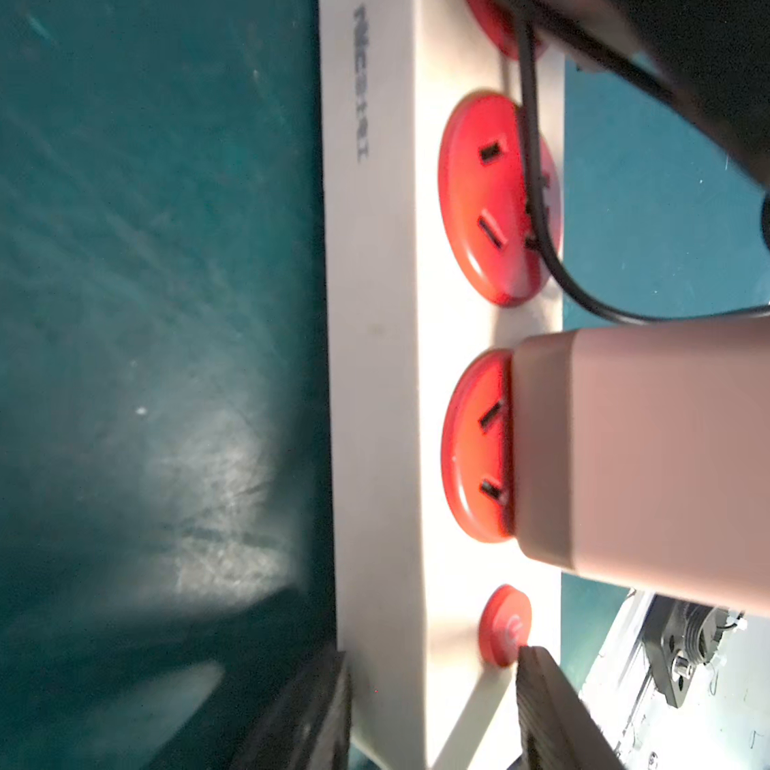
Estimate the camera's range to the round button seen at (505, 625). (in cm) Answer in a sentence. The round button seen at (505, 625) is at a depth of 9.2 centimeters.
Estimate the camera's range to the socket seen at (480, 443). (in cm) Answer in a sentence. The socket seen at (480, 443) is at a depth of 8.4 centimeters.
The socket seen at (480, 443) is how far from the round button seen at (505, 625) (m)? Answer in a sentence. A straight line from the round button seen at (505, 625) to the socket seen at (480, 443) would be 0.036 meters long.
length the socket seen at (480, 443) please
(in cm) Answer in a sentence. Taking its longest dimension, the socket seen at (480, 443) measures about 3.2 centimeters.
